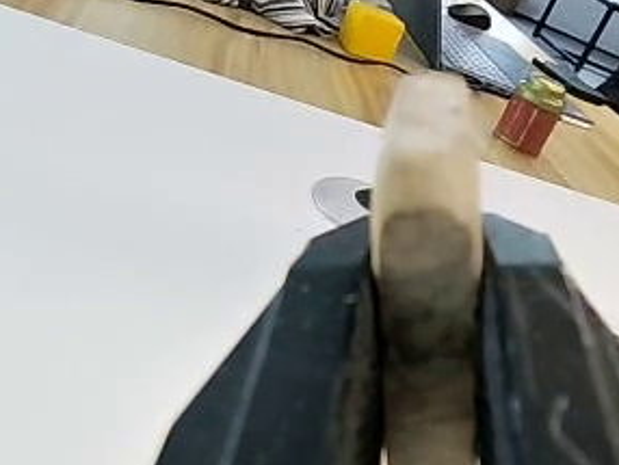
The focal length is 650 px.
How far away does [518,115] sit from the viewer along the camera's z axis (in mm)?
600

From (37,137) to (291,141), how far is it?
0.14m

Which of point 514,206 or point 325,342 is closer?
point 325,342

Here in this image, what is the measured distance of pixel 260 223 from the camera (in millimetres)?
324

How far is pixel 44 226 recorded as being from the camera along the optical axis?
10.67 inches

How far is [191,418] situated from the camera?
0.217 ft

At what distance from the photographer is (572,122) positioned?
80.6 cm

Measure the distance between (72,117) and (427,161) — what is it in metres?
0.31

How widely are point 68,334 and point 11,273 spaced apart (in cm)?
3.3

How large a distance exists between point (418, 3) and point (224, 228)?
1.853 feet

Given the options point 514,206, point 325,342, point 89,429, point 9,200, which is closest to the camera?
point 325,342

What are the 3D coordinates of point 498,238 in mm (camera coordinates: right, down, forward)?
(24, 1, 80)

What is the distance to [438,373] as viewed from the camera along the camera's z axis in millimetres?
78

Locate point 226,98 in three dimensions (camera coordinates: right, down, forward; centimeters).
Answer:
(-5.2, -8.6, 42.8)

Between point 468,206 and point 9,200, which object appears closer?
point 468,206

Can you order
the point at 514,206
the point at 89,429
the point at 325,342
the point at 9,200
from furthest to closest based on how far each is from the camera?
the point at 514,206
the point at 9,200
the point at 89,429
the point at 325,342

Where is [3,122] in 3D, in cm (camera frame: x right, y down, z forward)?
(-13.6, -5.1, 31.9)

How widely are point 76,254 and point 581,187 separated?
19.38 inches

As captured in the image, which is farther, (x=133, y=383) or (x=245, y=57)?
(x=245, y=57)

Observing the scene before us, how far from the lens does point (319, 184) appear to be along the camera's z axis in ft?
1.23

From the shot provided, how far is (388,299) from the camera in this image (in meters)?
0.08

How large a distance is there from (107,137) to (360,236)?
279 mm

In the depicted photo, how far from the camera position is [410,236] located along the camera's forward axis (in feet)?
0.24
